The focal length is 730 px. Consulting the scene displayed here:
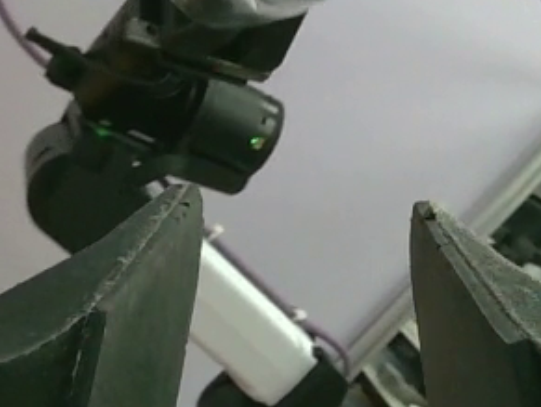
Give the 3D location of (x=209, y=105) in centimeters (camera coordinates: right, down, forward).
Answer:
(-3.7, -6.0, 43.4)

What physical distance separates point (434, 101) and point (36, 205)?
1.907 feet

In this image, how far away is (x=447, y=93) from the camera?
2.894 feet

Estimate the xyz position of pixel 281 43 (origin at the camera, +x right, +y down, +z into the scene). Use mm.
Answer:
(5, -76, 341)

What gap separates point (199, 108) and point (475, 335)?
1.170 ft

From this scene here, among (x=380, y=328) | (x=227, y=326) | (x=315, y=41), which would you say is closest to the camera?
(x=227, y=326)

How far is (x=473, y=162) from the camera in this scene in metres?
0.936

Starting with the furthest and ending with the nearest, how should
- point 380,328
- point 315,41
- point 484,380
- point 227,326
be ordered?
1. point 380,328
2. point 315,41
3. point 227,326
4. point 484,380

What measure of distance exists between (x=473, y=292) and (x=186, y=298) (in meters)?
0.062

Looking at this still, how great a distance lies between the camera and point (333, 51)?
810mm

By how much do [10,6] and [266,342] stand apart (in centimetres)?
41.2

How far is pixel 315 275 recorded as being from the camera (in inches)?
36.11

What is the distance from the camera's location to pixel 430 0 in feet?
2.715

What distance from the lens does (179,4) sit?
0.985 feet

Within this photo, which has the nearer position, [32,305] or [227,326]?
[32,305]

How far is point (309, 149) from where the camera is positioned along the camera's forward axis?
0.848 meters

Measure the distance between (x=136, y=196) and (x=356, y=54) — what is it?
455mm

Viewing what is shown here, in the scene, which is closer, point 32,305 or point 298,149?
point 32,305

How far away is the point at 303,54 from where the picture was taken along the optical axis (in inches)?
31.56

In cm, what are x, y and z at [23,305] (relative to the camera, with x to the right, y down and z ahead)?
(-2.9, 1.2, 8.9)

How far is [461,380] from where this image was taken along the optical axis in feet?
0.322

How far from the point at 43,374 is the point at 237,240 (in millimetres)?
795
